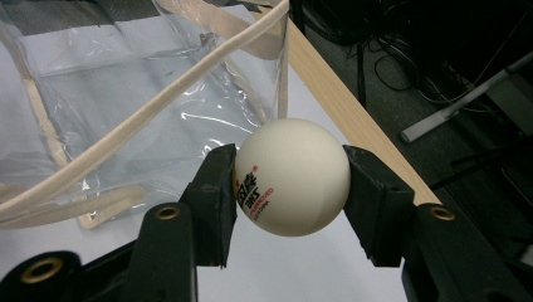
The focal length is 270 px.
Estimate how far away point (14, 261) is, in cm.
24.3
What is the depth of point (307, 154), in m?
0.083
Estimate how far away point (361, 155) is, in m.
0.092
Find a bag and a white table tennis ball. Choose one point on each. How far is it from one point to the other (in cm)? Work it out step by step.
Bag: pixel (143, 82), depth ≈ 36.6 cm
White table tennis ball: pixel (291, 181), depth ≈ 8.0 cm
Offset across the image ≈ 19.9 cm
Depth offset = 36.6 − 8.0 = 28.6 cm
Straight-line distance = √(offset across the image² + depth offset²) = √(19.9² + 28.6²) = 34.8 cm
